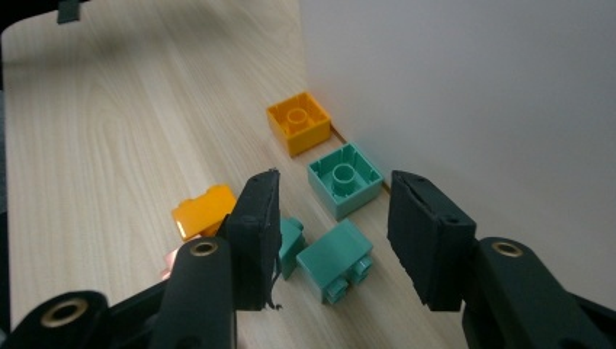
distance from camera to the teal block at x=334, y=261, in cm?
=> The teal block at x=334, y=261 sits about 14.2 cm away.
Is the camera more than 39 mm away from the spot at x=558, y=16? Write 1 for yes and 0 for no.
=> 1
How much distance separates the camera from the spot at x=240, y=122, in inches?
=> 9.2 in or so.
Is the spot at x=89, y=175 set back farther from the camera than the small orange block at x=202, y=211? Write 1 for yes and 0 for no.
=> 1
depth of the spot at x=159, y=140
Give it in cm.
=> About 22.9 cm.
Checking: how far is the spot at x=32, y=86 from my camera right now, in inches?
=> Maybe 10.6 in.
